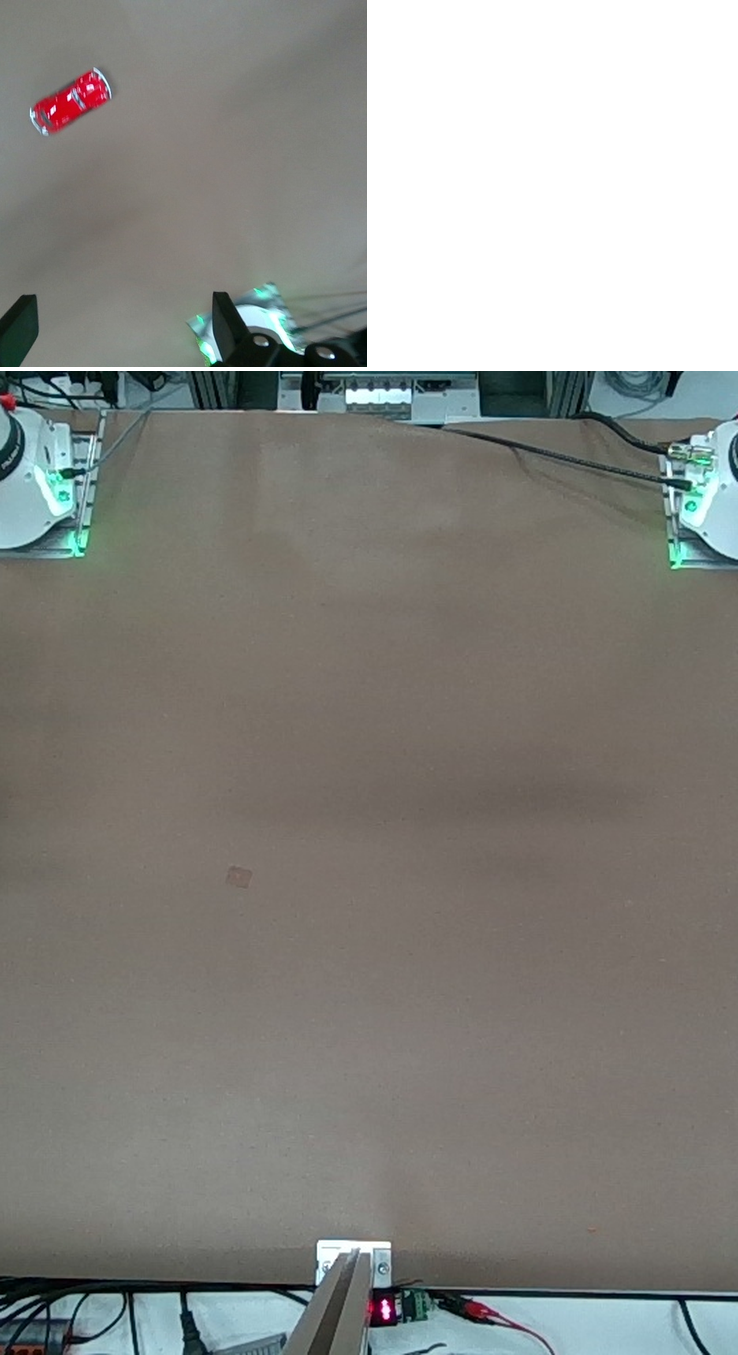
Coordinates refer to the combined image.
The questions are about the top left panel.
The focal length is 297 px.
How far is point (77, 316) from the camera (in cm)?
58.1
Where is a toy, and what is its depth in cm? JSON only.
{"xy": [70, 102], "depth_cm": 40.5}
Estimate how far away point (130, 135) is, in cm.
44.2
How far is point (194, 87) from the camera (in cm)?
42.2
